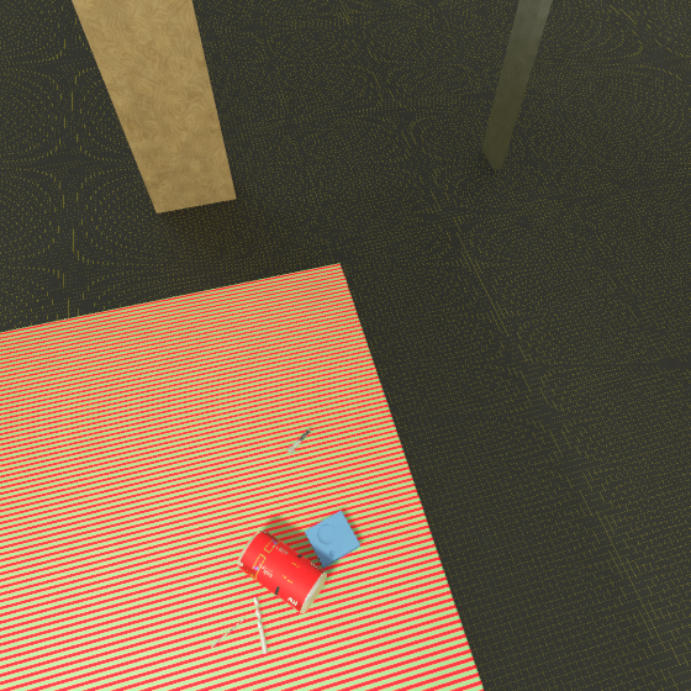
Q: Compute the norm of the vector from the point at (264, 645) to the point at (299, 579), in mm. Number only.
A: 112
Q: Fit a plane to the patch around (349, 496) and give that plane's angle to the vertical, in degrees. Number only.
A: 90
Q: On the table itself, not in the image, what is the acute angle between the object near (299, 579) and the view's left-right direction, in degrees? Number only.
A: 32
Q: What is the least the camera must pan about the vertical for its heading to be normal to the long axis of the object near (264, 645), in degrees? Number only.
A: 75
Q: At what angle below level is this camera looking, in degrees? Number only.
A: 58
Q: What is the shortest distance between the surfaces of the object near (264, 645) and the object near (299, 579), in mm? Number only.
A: 24
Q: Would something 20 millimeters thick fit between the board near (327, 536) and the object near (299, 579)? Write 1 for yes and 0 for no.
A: 0
